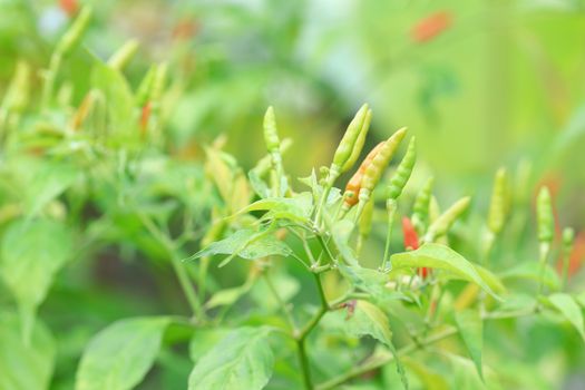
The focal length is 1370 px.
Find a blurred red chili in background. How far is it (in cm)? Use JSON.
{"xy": [412, 242], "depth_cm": 69.9}
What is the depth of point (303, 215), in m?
0.606
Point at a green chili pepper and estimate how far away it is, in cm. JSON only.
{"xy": [348, 144], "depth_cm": 63.7}
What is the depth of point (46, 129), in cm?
78.9
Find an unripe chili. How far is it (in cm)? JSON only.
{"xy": [379, 164], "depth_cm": 63.5}
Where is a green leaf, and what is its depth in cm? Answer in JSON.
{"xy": [440, 263], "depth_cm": 61.6}
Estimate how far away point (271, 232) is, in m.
0.653
